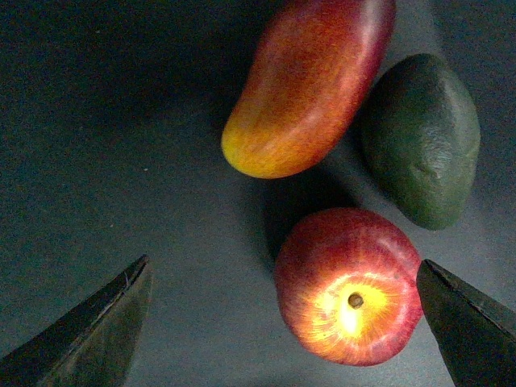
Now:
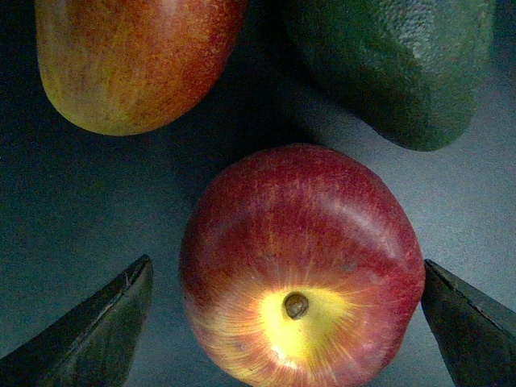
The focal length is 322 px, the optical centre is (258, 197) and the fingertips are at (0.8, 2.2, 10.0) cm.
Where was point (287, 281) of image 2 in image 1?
[363, 279]
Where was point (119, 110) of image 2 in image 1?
[273, 164]
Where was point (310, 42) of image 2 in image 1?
[381, 154]
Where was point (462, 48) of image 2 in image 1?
[460, 178]
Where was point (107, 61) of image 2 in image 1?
[283, 139]
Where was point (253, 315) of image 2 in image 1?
[337, 297]
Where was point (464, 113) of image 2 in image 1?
[456, 212]
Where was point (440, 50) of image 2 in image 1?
[450, 176]
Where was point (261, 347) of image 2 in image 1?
[334, 320]
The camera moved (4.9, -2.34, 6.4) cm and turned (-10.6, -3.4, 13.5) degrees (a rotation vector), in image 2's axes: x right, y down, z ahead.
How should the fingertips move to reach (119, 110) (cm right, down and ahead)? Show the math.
In image 1: (273, 164)
Lens distortion: small
Without the rotation = (273, 164) rotated by (10.6, 3.4, -13.5) degrees = (277, 97)
Disparity in x = 277 - 119 = 158 px
Pixels from centre = 277 - 258 = 19 px
Depth = (focal length * move right - pixels from centre * move ahead) / disparity = (322 * 4.9 - 19 * 6.4) / 158 = (1577.8 - 121.6) / 158 = 1456.2 / 158 = 9.2 cm
Right of the camera = (x - centre x) * depth / focal length = (119 - 258) * 9.2 / 322 = -4.0 cm
Down from the camera = (y - centre y) * depth / focal length = (110 - 197) * 9.2 / 322 = -2.5 cm
From the fingertips = (right, down, depth) - fingertips = (-4.0, -2.5, 9.2) - (0.8, 2.2, 10.0) = (-4.8, -4.7, -0.8) cm
Is that point where the fingertips would close? no
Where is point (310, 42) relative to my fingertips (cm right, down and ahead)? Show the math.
In image 1: (381, 154)
Lens distortion: small
Without the rotation = (381, 154) rotated by (10.6, 3.4, -13.5) degrees = (389, 57)
Disparity in x = 389 - 310 = 79 px
Pixels from centre = 389 - 258 = 131 px
Depth = (focal length * move right - pixels from centre * move ahead) / disparity = (322 * 4.9 - 131 * 6.4) / 79 = (1577.8 - 838.4) / 79 = 739.4 / 79 = 9.4 cm
Right of the camera = (x - centre x) * depth / focal length = (310 - 258) * 9.4 / 322 = 1.5 cm
Down from the camera = (y - centre y) * depth / focal length = (42 - 197) * 9.4 / 322 = -4.5 cm
From the fingertips = (right, down, depth) - fingertips = (1.5, -4.5, 9.4) - (0.8, 2.2, 10.0) = (0.7, -6.7, -0.6) cm
Is that point where the fingertips would close? no
